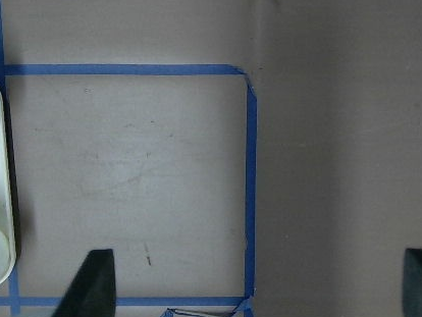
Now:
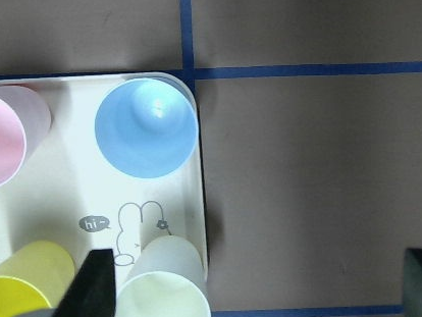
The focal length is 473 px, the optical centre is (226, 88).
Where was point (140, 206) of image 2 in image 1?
out of view
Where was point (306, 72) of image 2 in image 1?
[111, 71]
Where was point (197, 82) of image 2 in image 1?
[7, 77]
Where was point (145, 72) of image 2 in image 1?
out of view
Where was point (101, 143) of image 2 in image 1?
out of view
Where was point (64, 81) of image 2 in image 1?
out of view
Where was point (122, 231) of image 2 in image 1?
out of view
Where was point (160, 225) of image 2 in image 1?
out of view
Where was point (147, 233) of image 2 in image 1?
out of view
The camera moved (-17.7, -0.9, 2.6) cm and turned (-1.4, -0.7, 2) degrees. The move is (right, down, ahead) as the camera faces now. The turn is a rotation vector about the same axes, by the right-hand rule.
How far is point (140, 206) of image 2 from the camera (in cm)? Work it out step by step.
In image 1: out of view, so can't triangulate
Depth ≈ 44.4 cm
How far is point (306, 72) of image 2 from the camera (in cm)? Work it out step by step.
In image 1: (111, 71)
Lens distortion: small
With the camera's turn undone = (111, 71) rotated by (1.4, 0.7, -2) degrees = (116, 63)
Shift in x = 116 - 306 = -190 px
Pixels from centre = 116 - 226 = -110 px
Depth = (focal length * move right - pixels from centre * move ahead) / shift = (473 * (-17.7) - (-110) * 2.6) / (-190) = (-8372.1 - (-286)) / (-190) = -8086.1 / (-190) = 42.6 cm
